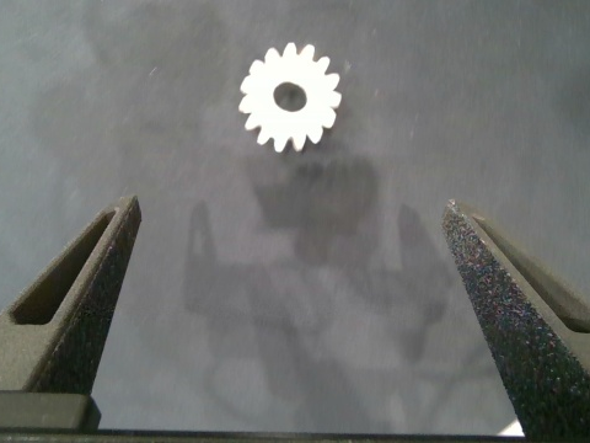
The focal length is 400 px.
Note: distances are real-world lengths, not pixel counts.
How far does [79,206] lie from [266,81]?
0.114 meters

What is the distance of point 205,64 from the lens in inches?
7.40

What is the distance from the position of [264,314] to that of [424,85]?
13.5 cm

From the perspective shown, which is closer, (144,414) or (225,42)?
(225,42)

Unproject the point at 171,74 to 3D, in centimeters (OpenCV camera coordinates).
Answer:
(-6.0, -7.1, 18.8)

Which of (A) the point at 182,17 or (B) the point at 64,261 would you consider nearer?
(B) the point at 64,261

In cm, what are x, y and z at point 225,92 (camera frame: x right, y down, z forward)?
(-3.4, -6.2, 19.0)

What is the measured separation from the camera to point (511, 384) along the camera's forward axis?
9.5cm

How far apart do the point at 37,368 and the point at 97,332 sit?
2.5 cm

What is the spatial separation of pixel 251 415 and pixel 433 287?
0.115 m

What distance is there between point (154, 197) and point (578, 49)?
0.208 metres

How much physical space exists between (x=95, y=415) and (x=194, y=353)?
0.499ft

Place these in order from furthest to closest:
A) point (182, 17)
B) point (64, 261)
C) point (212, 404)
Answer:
point (212, 404) > point (182, 17) > point (64, 261)

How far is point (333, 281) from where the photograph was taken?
20.2 centimetres

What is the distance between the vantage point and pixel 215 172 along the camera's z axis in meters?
0.195

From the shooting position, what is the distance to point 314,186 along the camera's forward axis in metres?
0.197

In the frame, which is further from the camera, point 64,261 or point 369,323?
point 369,323

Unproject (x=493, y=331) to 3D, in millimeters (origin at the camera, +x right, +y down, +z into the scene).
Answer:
(49, 27, 103)

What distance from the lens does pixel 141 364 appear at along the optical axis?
0.206 meters

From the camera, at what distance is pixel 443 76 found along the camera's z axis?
191 millimetres

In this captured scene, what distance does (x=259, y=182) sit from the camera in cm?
19.6

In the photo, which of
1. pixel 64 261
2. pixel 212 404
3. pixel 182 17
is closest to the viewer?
pixel 64 261

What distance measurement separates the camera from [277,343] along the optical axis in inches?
8.09
